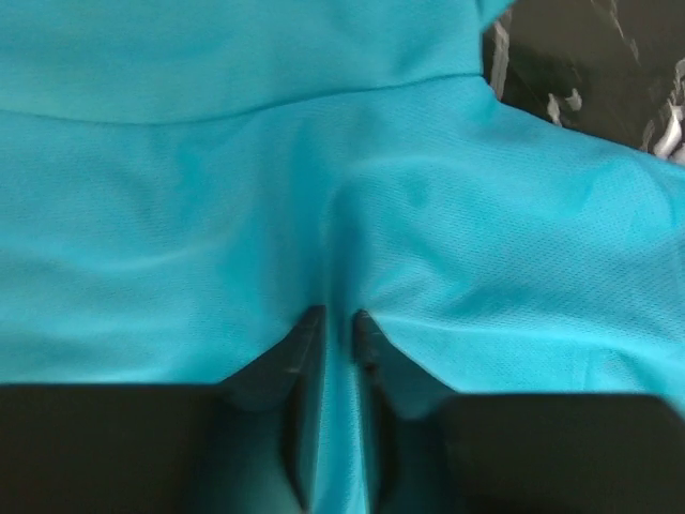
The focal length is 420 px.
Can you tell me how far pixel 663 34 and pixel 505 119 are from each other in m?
0.062

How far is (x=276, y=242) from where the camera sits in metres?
0.136

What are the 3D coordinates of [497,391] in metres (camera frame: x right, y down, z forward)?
(0.058, 0.049, 0.156)

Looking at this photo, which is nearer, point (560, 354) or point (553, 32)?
point (553, 32)

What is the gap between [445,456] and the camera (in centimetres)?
3.3

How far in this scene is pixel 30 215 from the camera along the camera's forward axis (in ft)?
0.416

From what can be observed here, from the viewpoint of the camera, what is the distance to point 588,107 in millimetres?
148

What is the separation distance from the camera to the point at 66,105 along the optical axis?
0.402ft

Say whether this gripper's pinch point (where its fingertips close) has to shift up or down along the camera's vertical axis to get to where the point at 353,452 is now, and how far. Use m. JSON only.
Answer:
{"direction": "down", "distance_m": 0.048}

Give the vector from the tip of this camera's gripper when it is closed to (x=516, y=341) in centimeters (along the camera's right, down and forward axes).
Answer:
(6.5, 1.0, 0.3)

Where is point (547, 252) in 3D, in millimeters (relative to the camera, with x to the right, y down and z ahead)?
(70, -3, 143)

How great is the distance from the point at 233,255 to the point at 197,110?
46 mm

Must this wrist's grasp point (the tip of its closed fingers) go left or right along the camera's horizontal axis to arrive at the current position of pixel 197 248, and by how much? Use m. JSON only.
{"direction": "left", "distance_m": 0.046}

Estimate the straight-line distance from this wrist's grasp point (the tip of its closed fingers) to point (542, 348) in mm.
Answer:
77

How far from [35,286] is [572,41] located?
19.2cm

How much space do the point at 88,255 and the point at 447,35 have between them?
0.132 m

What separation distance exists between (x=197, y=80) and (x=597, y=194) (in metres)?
0.138

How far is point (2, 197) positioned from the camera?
12.5 centimetres

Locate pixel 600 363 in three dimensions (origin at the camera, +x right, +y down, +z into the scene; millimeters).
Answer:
(99, 39, 159)

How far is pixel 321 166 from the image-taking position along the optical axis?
0.132 metres

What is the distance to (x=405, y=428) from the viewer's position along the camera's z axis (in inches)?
1.85

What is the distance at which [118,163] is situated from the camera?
0.424 ft

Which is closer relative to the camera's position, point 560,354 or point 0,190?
point 0,190

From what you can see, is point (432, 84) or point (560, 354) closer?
point (432, 84)

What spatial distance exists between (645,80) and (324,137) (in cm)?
11.7
